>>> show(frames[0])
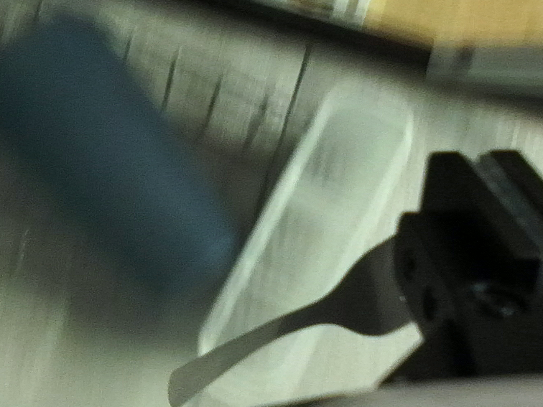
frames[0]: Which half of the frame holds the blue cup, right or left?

left

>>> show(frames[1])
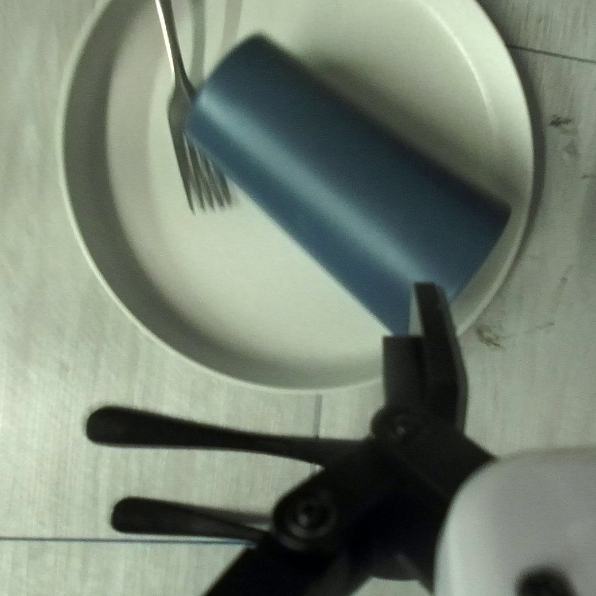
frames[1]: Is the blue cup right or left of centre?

right

